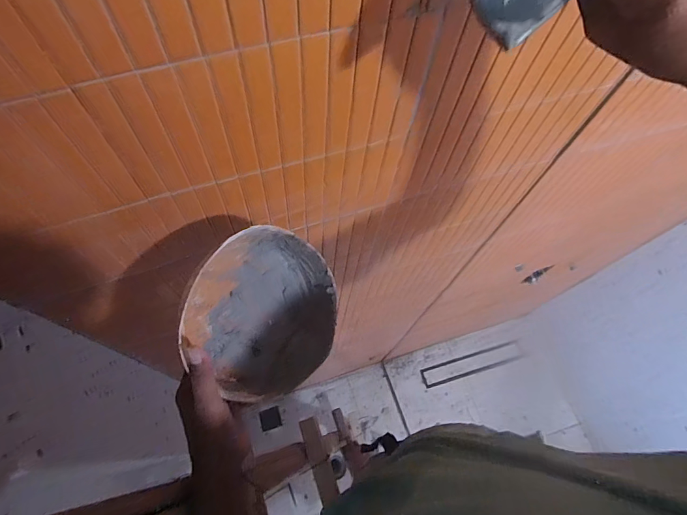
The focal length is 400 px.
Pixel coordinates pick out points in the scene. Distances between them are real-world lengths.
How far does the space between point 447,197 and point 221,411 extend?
0.497 m

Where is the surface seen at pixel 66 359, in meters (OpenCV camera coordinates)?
(-0.435, 0.160, 0.596)

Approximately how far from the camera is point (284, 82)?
0.343 meters

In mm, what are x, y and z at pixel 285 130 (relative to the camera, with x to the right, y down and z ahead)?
(-59, -126, 393)

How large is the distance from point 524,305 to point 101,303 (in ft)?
6.406

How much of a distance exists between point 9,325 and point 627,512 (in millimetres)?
627

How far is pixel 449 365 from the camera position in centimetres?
269.2

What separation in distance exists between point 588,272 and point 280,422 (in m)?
1.883

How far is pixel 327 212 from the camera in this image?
0.575 m

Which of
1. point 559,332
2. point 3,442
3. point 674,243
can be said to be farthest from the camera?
point 559,332

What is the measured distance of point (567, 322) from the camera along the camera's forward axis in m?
2.249

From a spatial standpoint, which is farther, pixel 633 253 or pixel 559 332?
pixel 559 332

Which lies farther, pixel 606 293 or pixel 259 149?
pixel 606 293

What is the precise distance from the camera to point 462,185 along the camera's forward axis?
67.1 cm

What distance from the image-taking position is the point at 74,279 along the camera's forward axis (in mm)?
681

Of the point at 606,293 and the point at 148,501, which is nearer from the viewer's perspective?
the point at 148,501

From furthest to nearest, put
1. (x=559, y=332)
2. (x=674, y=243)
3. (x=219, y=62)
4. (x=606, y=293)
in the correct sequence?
(x=559, y=332)
(x=606, y=293)
(x=674, y=243)
(x=219, y=62)

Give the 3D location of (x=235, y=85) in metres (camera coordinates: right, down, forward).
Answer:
(-0.090, -0.142, 0.325)

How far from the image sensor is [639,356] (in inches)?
77.34

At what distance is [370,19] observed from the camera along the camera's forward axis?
315mm

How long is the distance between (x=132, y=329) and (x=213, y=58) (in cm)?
74.9

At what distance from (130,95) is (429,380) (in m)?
2.622

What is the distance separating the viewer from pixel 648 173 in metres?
1.601
